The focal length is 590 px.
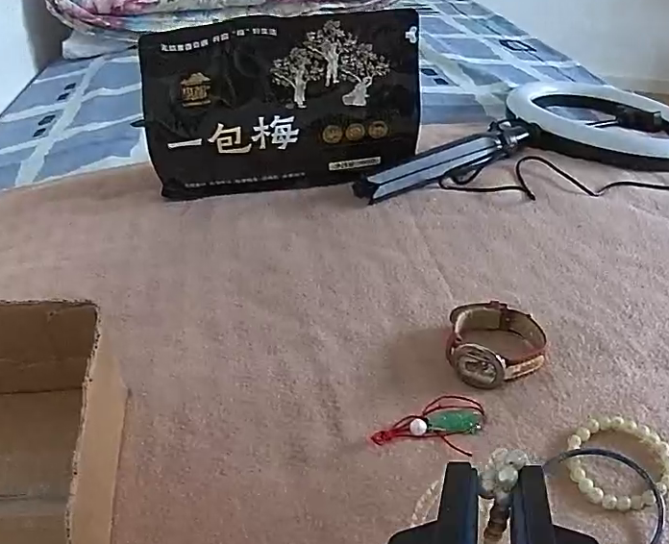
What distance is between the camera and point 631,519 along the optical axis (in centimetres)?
24.6

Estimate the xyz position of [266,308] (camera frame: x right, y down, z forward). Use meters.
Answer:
(-0.045, 0.023, 0.394)

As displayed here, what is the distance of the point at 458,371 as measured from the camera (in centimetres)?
33.5

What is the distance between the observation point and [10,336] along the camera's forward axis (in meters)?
0.311

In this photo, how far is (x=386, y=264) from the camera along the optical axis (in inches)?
16.91

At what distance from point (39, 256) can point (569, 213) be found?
0.455 meters

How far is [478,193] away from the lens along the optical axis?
1.690ft

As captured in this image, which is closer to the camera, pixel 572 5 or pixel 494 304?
pixel 494 304

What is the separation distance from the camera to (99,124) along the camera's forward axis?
0.728 meters

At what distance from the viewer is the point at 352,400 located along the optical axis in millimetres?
324

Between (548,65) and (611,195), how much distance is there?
0.514 metres

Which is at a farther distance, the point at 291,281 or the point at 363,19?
the point at 363,19

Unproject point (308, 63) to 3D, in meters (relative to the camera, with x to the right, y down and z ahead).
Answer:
(-0.028, -0.171, 0.474)

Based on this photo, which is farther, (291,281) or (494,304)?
(291,281)

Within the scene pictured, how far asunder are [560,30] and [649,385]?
1659 millimetres

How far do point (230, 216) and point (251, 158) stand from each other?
0.055 meters

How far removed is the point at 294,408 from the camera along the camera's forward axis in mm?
321

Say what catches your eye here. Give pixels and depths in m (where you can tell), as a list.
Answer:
- white pearl necklace [500,483]
- pale bead bracelet [622,465]
- red-strap watch [495,345]
- black snack bag [284,106]: 0.489 m
